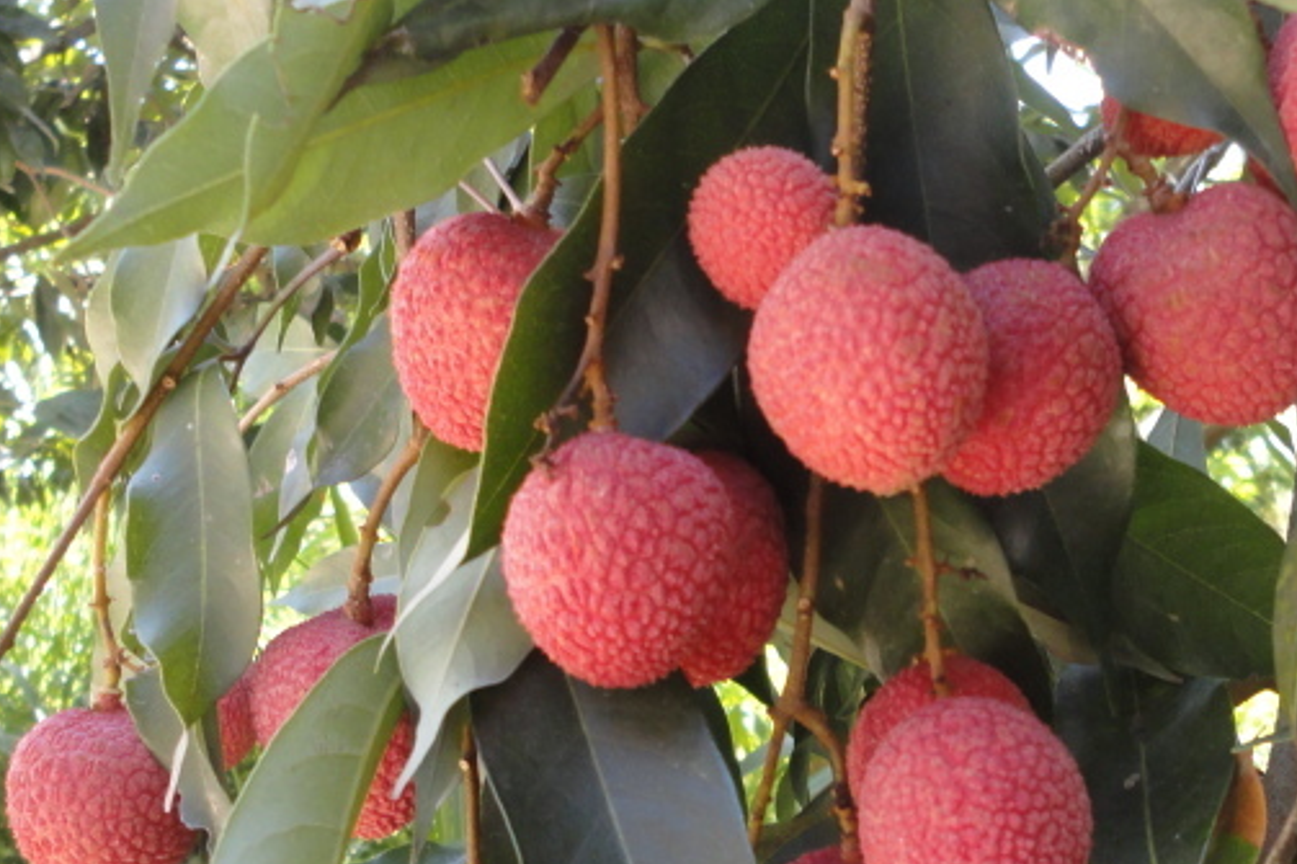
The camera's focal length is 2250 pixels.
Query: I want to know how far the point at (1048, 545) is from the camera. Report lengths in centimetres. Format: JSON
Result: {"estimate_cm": 33.1}
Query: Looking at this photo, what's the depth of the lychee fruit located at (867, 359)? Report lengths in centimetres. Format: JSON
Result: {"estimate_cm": 26.6}
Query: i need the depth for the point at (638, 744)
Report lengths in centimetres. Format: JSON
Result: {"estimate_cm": 31.4}
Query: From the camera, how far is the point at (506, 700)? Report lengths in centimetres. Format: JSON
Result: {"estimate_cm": 31.9}
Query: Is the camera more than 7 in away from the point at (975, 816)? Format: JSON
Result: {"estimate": true}
